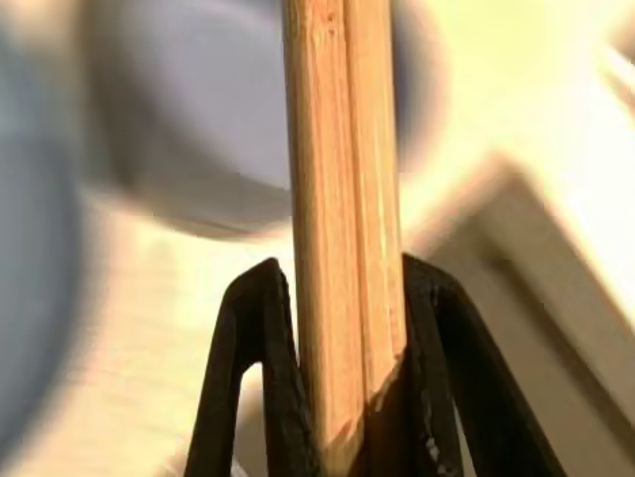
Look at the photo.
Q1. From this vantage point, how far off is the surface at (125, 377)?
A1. 29.3cm.

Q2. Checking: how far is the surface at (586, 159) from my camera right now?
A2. 46.5cm.

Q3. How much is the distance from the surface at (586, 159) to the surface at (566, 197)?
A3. 3.2cm.

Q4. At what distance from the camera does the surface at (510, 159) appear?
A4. 43.6cm.

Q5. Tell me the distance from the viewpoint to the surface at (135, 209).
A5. 32.1cm.

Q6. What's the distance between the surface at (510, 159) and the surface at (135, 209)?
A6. 19.9cm.

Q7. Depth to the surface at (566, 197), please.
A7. 44.5cm.

